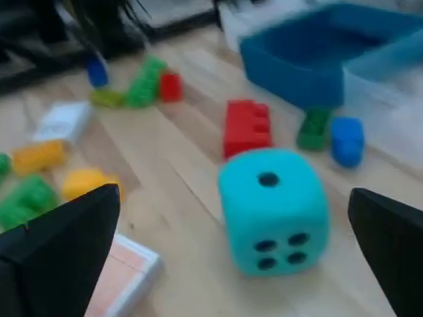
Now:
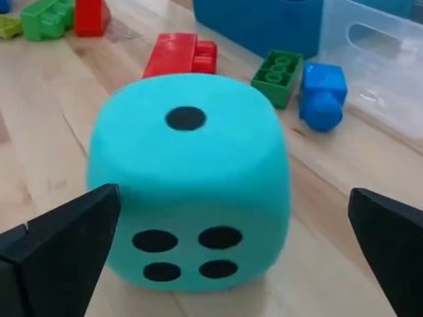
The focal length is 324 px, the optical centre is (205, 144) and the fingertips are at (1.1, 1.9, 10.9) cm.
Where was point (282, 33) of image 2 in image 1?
[315, 94]
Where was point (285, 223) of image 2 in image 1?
[325, 230]
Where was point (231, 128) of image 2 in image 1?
[293, 182]
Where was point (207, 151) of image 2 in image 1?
[282, 195]
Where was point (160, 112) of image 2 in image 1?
[255, 177]
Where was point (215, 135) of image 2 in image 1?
[286, 187]
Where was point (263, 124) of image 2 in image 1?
[309, 179]
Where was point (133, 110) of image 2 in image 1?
[240, 174]
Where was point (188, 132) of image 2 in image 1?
[272, 187]
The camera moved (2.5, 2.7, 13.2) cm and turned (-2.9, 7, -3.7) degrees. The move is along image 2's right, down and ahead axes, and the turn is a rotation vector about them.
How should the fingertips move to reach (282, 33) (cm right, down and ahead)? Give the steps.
Same point in image 1: (315, 94)
Lens distortion: small
Without the rotation = (315, 94) rotated by (2.9, -7, 3.7) degrees = (277, 85)
Parallax in y = 85 - 33 = 52 px
Pixels from centre = 85 - 144 = -59 px
Depth = (focal length * move down - pixels from centre * move ahead) / parallax = (324 * 2.7 - (-59) * 13.2) / 52 = (874.8 - (-778.8)) / 52 = 1653.6 / 52 = 31.8 cm
Right of the camera = (x - centre x) * depth / focal length = (282 - 205) * 31.8 / 324 = 7.6 cm
Down from the camera = (y - centre y) * depth / focal length = (33 - 144) * 31.8 / 324 = -10.9 cm
Offset = (right, down, depth) - fingertips = (7.6, -10.9, 31.8) - (1.1, 1.9, 10.9) = (6.5, -12.8, 20.9) cm
If I closed now, would that point be between the fingertips? no
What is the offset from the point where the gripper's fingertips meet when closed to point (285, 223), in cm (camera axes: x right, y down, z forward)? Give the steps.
Same point in image 1: (325, 230)
Lens distortion: small
Without the rotation = (325, 230) rotated by (2.9, -7, 3.7) degrees = (276, 216)
Parallax in x = 276 - 285 = -9 px, too small to triangulate
Depth by eye: about 13.2 cm
Right of the camera = (x - centre x) * depth / focal length = (285 - 205) * 13.2 / 324 = 3.3 cm
Down from the camera = (y - centre y) * depth / focal length = (223 - 144) * 13.2 / 324 = 3.2 cm
Offset = (right, down, depth) - fingertips = (3.3, 3.2, 13.2) - (1.1, 1.9, 10.9) = (2.2, 1.3, 2.3) cm
If I closed now, would that point be between the fingertips? no
